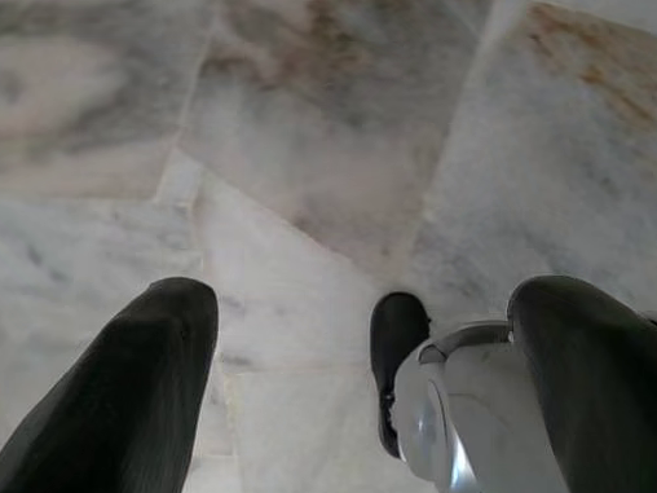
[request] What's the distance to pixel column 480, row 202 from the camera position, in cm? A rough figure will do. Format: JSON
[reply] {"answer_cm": 61}
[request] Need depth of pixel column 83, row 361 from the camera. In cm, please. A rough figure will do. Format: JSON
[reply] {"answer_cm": 7}
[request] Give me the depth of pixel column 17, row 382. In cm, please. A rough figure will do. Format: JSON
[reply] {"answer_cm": 65}
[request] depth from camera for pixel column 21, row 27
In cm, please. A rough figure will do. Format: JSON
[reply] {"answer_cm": 65}
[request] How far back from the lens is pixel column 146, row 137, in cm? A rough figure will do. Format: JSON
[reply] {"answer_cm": 64}
